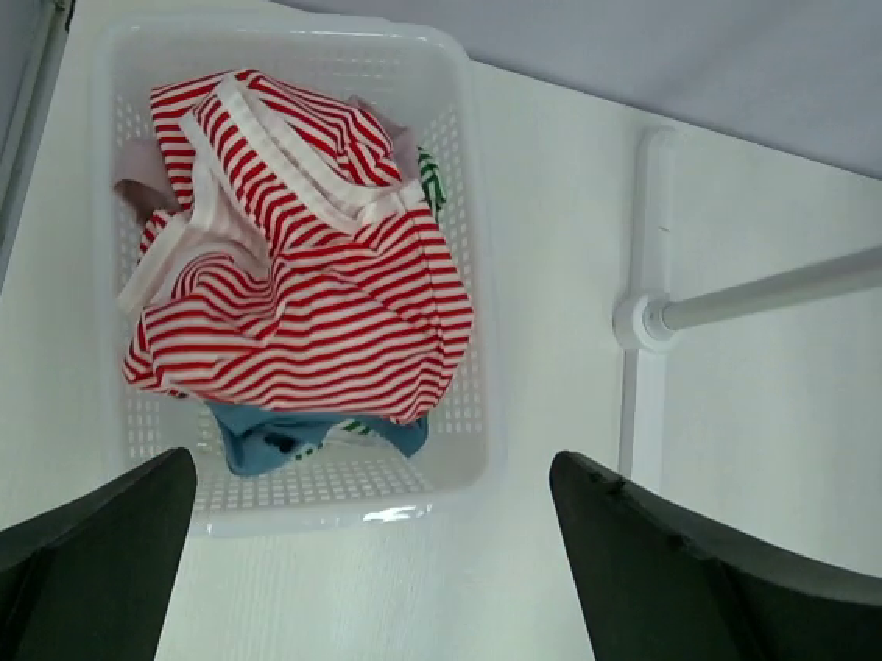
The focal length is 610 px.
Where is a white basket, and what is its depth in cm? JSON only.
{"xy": [405, 69], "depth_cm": 45.4}
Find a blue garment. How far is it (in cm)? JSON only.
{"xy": [264, 440], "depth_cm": 42.8}
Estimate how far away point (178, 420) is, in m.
0.464
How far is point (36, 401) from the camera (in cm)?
46.6
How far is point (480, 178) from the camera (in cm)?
44.3
